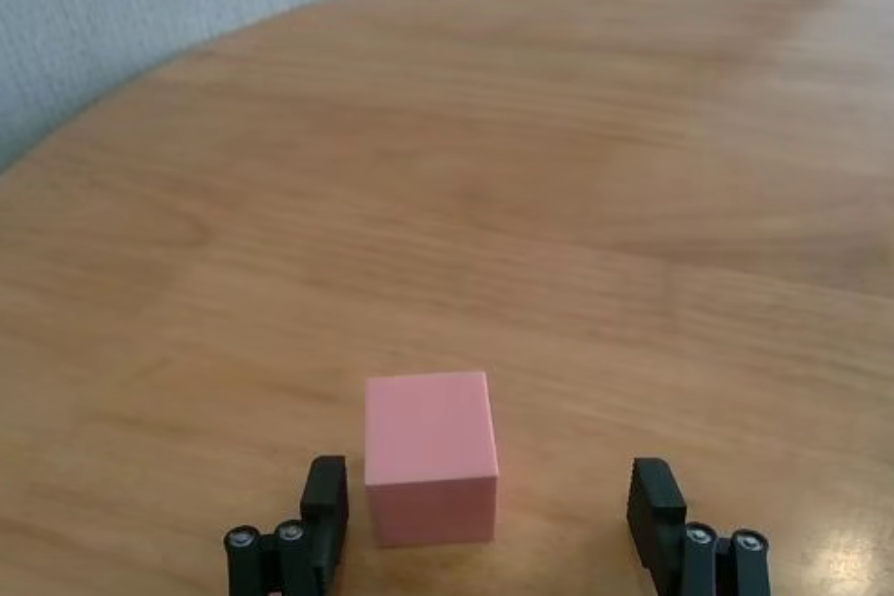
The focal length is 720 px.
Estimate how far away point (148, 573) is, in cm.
17.4
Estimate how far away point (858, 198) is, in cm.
27.5
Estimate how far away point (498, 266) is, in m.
0.253
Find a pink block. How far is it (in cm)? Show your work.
Location: (429, 453)
Edge pixels: (431, 375), (431, 542)
Size in pixels = 542 - 375 = 167 px
Actual size ≈ 4.1 cm
Depth = focal length * actual size / size in pixels = 720 * 4.1 / 167 = 17.7 cm
